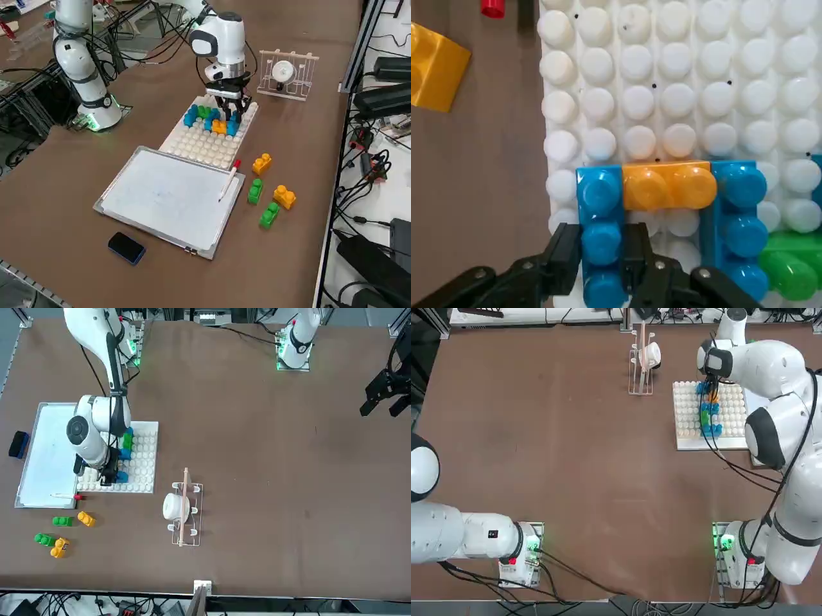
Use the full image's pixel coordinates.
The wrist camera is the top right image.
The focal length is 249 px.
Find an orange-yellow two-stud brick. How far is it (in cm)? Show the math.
Pixel: (669, 186)
Edges: (668, 163), (670, 207)
Size in pixels = sqrt((670 - 668)^2 + (207 - 163)^2) = 44 px
Real size ≈ 3.0 cm
Depth = focal length * real size / size in pixels = 249 * 3.0 / 44 = 17.0 cm
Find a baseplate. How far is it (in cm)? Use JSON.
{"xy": [681, 84], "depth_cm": 19.2}
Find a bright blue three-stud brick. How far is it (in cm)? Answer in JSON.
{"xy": [600, 237], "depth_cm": 12.9}
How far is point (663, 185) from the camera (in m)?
0.16
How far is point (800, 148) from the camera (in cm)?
19.2
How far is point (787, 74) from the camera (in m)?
0.19
